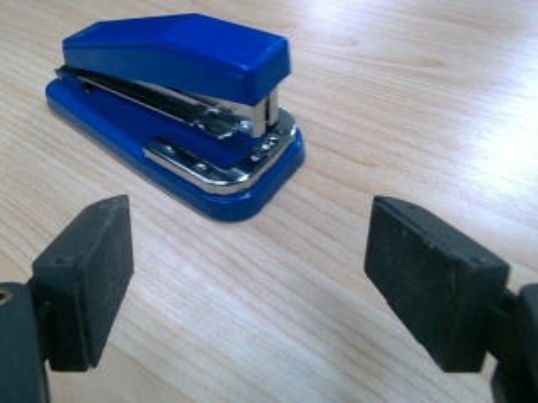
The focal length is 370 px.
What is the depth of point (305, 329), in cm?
11.3
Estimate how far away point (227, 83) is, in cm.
11.2
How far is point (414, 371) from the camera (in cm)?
10.4
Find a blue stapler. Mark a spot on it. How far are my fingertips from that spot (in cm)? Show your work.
Where the fingertips would meet: at (250, 222), depth: about 11.2 cm
Blue stapler: at (143, 71), depth: about 13.9 cm
Forward = object depth - fingertip depth = 13.9 - 11.2 = 2.7 cm
Right of the fingertips: about -3.8 cm
Down from the fingertips: about -5.6 cm
Total distance = sqrt(forward^2 + right^2 + down^2) = sqrt(2.7^2 + (-3.8)^2 + (-5.6)^2) = 7.3 cm
